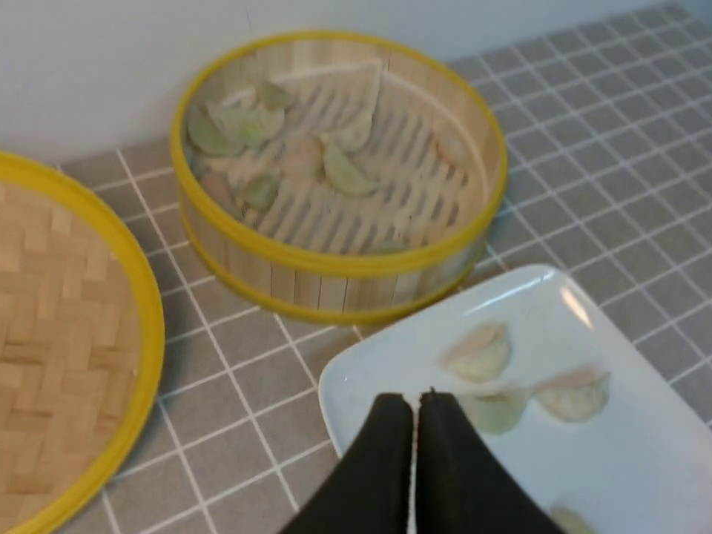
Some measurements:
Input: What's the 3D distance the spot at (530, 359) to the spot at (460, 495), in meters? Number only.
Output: 0.427
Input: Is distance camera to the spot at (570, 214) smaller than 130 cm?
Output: Yes
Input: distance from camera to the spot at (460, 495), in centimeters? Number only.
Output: 8.0
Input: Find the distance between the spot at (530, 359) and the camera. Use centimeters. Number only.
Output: 48.8
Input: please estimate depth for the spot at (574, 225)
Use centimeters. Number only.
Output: 60.2
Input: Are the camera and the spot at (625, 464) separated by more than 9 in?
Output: Yes
